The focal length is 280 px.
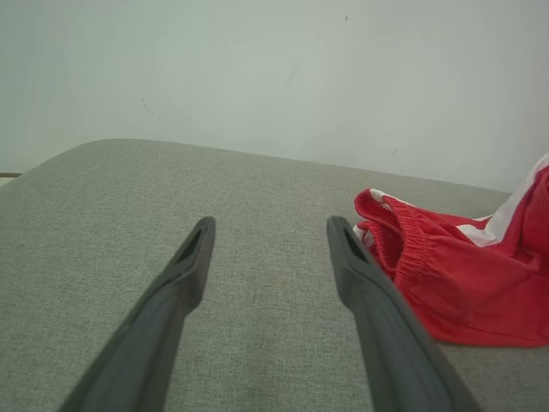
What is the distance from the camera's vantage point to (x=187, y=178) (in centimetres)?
33.1

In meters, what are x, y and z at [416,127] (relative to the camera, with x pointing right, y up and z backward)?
(0.296, 0.163, -0.588)

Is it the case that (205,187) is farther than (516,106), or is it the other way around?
(516,106)

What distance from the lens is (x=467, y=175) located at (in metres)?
0.64

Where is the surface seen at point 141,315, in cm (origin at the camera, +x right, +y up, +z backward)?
(-3.2, -2.6, -6.6)

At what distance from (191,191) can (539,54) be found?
2.283ft

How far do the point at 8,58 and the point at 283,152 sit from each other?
23.12 inches

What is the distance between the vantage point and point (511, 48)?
20.27 inches

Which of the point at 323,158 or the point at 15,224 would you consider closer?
the point at 15,224

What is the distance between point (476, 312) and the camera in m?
0.19

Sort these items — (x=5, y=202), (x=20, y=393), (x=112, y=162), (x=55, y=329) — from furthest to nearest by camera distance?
(x=112, y=162)
(x=5, y=202)
(x=55, y=329)
(x=20, y=393)

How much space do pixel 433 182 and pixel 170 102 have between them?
0.51 metres

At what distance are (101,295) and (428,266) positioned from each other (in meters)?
0.22

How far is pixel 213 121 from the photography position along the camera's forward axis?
577 mm

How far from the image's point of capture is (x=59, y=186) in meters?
0.30

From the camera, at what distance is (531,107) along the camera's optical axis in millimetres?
567

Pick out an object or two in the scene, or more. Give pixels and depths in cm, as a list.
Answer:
- garment (475, 286): 17.8 cm

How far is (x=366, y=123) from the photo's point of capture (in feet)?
1.91
